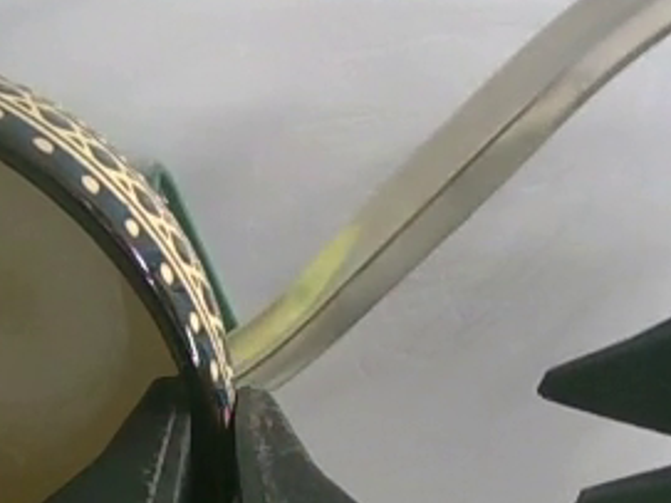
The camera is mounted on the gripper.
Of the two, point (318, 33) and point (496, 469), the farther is point (496, 469).
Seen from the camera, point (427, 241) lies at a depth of 0.203 m.
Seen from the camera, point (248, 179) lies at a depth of 0.531 m.
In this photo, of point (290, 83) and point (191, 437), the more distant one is point (290, 83).
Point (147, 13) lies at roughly 0.479 m from the camera.
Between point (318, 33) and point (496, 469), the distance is 0.323 m.
